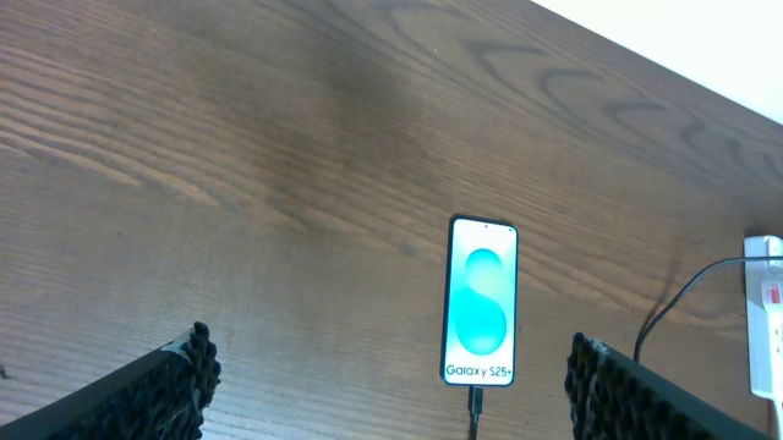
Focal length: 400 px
What's the span of the phone along its longest direction?
~15.8 centimeters

I'd like the distance from the camera to the phone.
~38.4 centimeters

